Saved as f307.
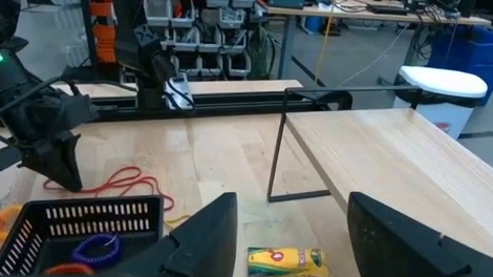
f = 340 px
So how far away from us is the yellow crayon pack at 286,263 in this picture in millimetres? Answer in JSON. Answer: {"result_mm": 390}
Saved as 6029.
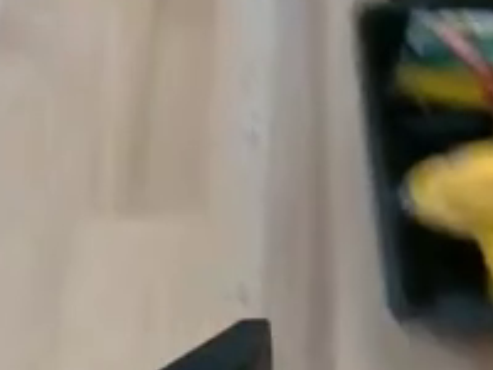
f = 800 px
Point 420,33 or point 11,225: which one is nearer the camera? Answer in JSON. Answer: {"result": "point 420,33"}
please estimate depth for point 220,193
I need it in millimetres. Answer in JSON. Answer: {"result_mm": 294}
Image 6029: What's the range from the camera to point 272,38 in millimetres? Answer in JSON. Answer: {"result_mm": 328}
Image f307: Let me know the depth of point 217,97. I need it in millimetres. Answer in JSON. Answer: {"result_mm": 756}
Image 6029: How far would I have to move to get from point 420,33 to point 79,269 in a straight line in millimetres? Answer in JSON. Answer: {"result_mm": 142}
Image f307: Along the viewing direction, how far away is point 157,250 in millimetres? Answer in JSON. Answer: {"result_mm": 67}
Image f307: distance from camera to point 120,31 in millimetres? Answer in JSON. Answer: {"result_mm": 590}
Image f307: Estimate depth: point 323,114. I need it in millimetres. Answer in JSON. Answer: {"result_mm": 444}
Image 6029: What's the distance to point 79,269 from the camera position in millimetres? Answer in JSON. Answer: {"result_mm": 288}
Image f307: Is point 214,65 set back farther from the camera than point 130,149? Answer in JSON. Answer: {"result": true}
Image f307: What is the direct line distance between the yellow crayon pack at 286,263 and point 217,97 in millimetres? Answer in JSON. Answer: {"result_mm": 449}
